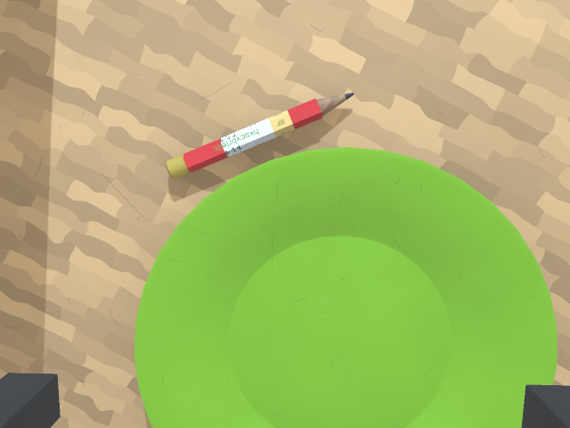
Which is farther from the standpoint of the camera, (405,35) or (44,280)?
(44,280)

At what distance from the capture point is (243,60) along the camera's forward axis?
209 mm

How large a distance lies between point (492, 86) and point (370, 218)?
8.6 centimetres

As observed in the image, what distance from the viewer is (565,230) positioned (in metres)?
0.214

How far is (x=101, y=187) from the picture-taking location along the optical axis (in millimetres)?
220

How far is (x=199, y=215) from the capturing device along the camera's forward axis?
200 millimetres

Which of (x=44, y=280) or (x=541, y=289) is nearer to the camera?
(x=541, y=289)

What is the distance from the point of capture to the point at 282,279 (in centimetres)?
21.9

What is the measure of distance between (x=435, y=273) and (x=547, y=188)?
6.9 centimetres

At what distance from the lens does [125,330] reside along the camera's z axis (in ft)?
0.756

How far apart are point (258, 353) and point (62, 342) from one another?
0.351 ft

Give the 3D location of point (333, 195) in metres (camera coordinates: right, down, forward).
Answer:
(0.023, -0.009, 0.204)

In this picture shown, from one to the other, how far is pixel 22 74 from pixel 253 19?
11.8 centimetres

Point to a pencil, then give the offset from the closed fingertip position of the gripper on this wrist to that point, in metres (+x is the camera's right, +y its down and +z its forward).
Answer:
[253, 135], offset (-0.016, -0.081, 0.103)

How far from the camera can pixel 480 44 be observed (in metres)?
0.204

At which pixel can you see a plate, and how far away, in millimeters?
(344, 302), 219 millimeters

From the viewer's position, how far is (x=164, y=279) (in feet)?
0.676

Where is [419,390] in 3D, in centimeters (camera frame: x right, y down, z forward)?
(7.0, 9.2, 22.4)
